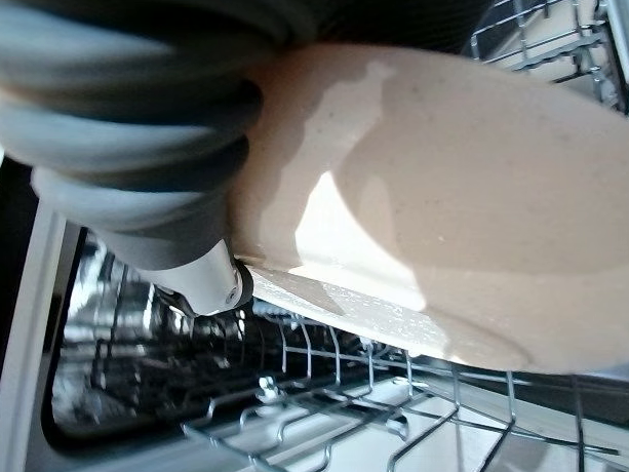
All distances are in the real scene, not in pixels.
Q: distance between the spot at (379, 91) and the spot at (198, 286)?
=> It's about 0.069 m.
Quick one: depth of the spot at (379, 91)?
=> The spot at (379, 91) sits about 0.067 m away.
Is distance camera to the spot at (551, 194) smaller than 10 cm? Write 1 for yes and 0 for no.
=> 1
